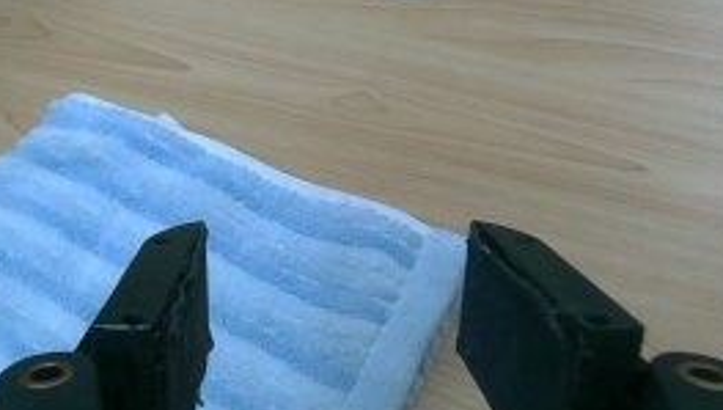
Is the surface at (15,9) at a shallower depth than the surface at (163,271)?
No.

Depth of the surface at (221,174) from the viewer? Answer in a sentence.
The distance from the camera to the surface at (221,174) is 182 millimeters.

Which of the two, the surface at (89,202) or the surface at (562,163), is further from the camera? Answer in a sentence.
Checking the surface at (89,202) against the surface at (562,163), the farther from the camera turns out to be the surface at (562,163).

